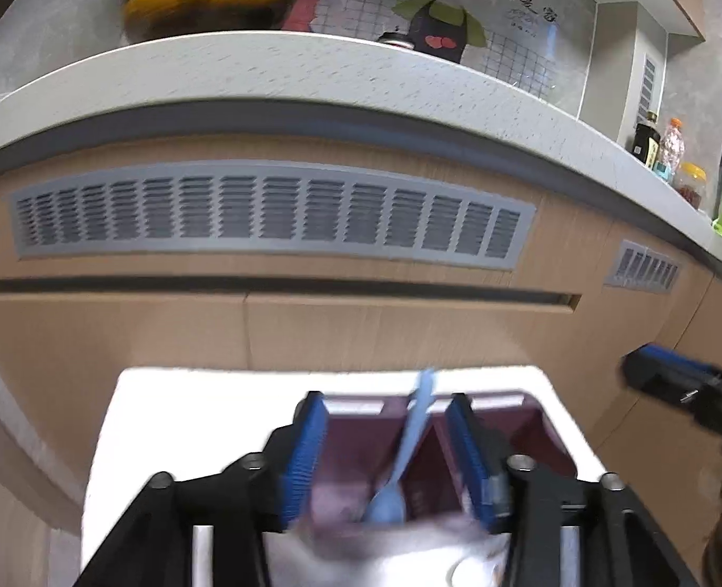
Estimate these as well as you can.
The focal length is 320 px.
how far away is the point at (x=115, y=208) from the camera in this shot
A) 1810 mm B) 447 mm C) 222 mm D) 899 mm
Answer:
C) 222 mm
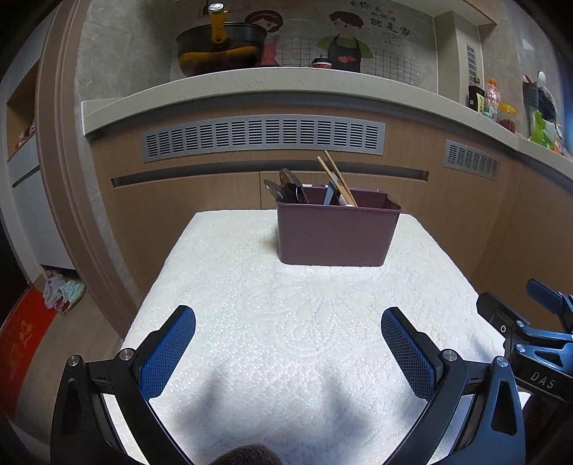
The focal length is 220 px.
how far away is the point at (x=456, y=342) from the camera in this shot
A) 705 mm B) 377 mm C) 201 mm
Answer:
C) 201 mm
